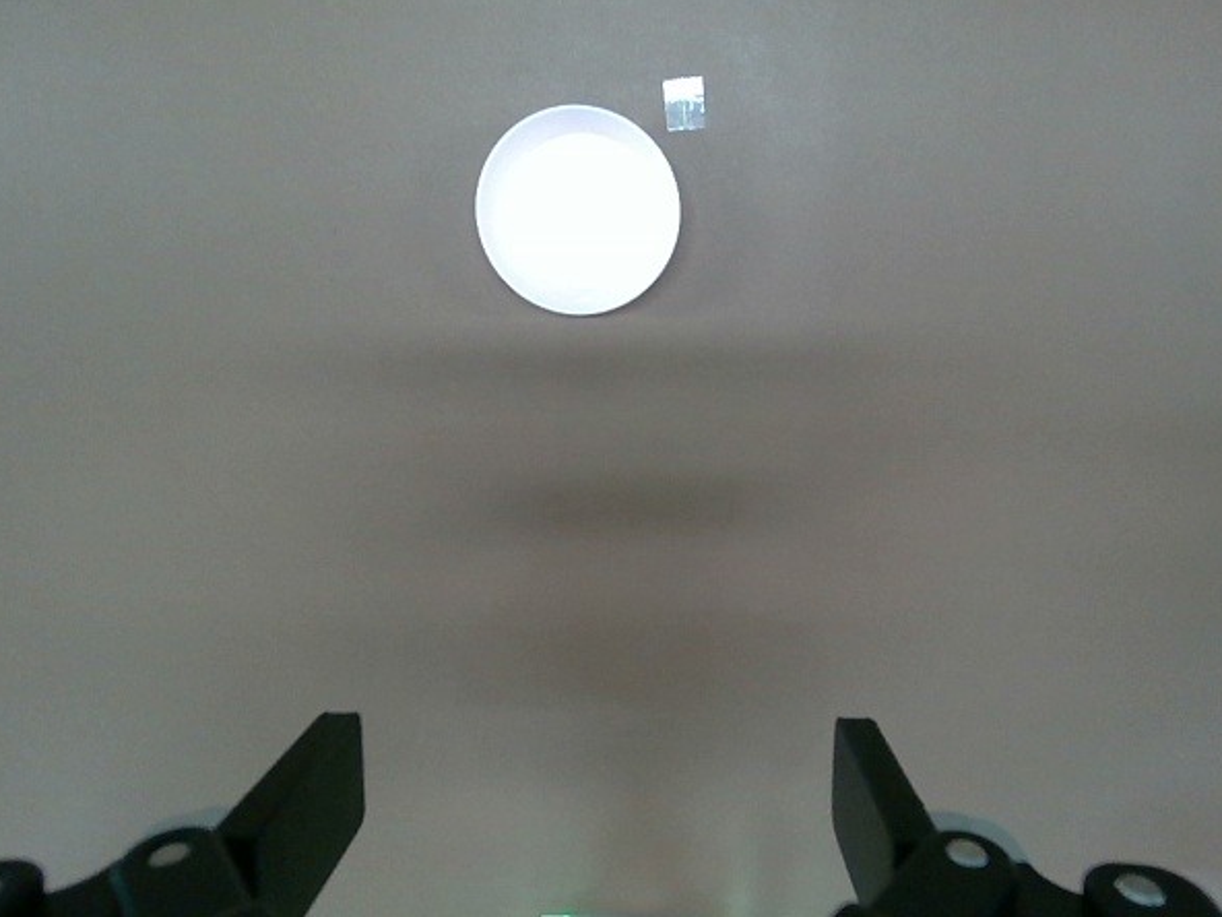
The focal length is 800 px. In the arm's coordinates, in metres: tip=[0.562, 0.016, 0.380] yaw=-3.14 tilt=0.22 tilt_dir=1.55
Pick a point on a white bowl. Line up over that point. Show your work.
White bowl: pixel (579, 209)
Spot straight below the gripper: (639, 343)
Offset right in the image ≈ -0.037 m
Offset up in the image ≈ 0.088 m
Image right, in the arm's axes = (cos(yaw), sin(yaw)) = (cos(-3.14), sin(-3.14)) = (-1.000, -0.002)
Image up, in the arm's axes = (-sin(yaw), cos(yaw)) = (0.002, -1.000)
Move = offset right × image right + offset up × image up = -0.037 × (-1.000, -0.002) + 0.088 × (0.002, -1.000) = (0.037, -0.088) m
Goal = tip + move = (0.562, 0.016) + (0.037, -0.088) = (0.599, -0.072) m
Length of the move = √(0.037² + (-0.088)²) = 0.095 m
Lined up before the move (within 0.02 m)? 0.095 ≥ 0.02, so no
